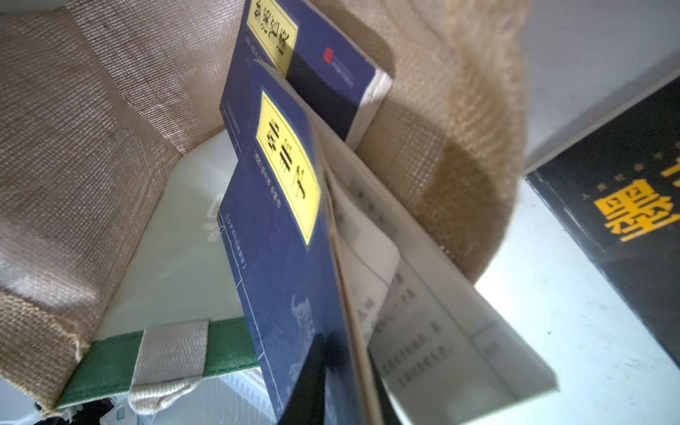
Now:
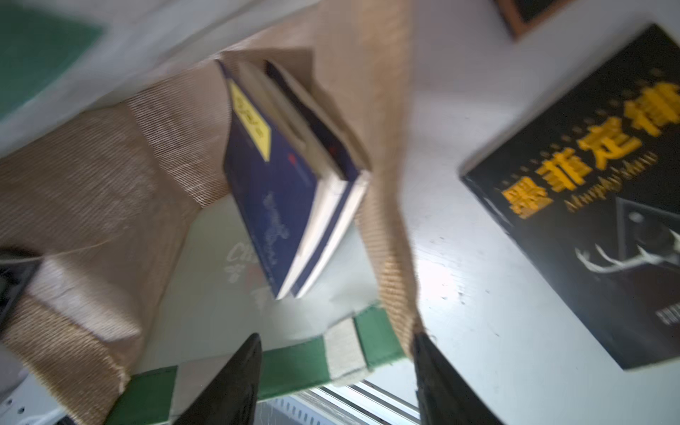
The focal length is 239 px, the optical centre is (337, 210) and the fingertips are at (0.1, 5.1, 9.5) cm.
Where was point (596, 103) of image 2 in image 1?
out of view
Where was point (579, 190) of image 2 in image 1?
out of view
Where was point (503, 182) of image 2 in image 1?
[597, 187]
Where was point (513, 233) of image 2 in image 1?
[602, 262]
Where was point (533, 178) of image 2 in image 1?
[654, 183]
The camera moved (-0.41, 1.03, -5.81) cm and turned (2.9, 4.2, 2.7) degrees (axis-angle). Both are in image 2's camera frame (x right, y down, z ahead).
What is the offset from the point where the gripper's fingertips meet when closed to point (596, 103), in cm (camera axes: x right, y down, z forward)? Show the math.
In image 1: out of view, so can't triangulate
Depth ≈ 17.6 cm
Right of the camera ≈ 19.2 cm
Down from the camera ≈ -7.4 cm
Offset = (right, down, depth) - fingertips = (19.2, -7.4, 17.6) - (0.1, 5.1, 9.5) = (19.1, -12.5, 8.1) cm
Between the fingers? no
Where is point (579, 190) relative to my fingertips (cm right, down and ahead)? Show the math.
In image 1: out of view, so can't triangulate
Depth ≈ 19.0 cm
Right of the camera = (x - centre x) · depth / focal length = (579 - 337) · 19.0 / 239 = 19.2 cm
Down from the camera = (y - centre y) · depth / focal length = (190 - 210) · 19.0 / 239 = -1.6 cm
Offset = (right, down, depth) - fingertips = (19.2, -1.6, 19.0) - (0.1, 5.1, 9.5) = (19.1, -6.7, 9.5) cm
Between the fingers? no
